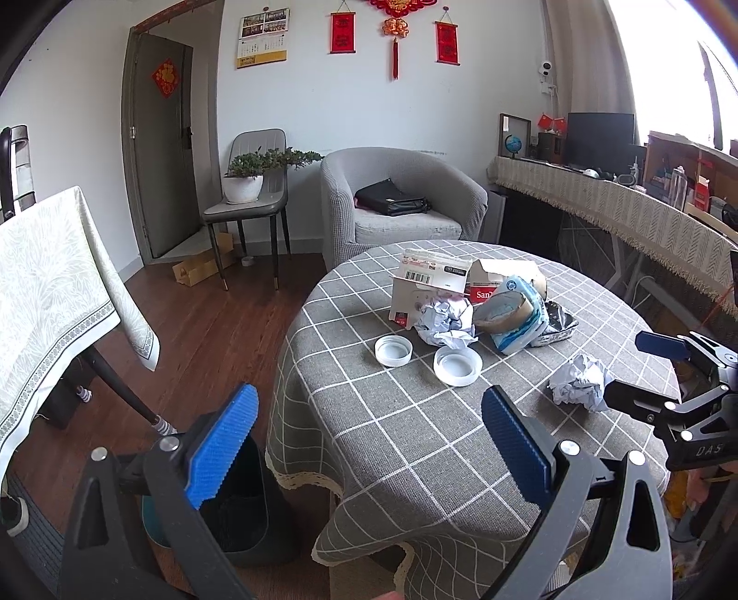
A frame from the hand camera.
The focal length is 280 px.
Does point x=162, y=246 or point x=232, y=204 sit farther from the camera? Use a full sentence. Of point x=162, y=246 and point x=232, y=204, the one farther from the camera is point x=162, y=246.
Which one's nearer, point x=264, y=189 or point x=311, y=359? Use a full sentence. Between point x=311, y=359 and point x=264, y=189, the nearer to the camera turns out to be point x=311, y=359.
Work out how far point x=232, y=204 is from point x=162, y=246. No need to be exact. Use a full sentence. The distance separating point x=232, y=204 and point x=162, y=246 is roughly 126 centimeters.
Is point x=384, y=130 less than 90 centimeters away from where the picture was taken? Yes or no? No
